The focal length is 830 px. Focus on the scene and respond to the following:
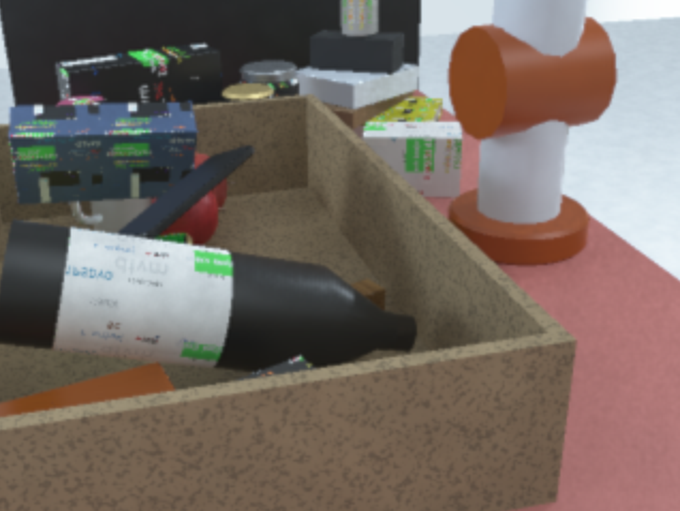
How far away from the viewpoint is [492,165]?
85.8 centimetres

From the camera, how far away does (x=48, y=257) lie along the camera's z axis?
0.54 meters

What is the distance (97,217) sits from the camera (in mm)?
911

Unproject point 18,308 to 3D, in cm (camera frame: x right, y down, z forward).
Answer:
(-21.2, 3.6, 53.4)

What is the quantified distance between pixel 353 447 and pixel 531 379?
11.2cm

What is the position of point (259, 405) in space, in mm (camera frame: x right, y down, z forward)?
(-44, 82, 457)

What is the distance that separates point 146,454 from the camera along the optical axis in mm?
449

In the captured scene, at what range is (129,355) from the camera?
1.908ft

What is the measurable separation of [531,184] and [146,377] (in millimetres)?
451

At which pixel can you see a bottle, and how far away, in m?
(182, 304), 0.568 m

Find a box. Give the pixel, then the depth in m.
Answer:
(358, 86), 1.197 m

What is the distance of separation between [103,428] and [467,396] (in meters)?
0.21

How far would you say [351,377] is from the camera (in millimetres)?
466

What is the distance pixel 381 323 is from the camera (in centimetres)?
64.5

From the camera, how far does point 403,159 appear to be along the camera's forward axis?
1012mm
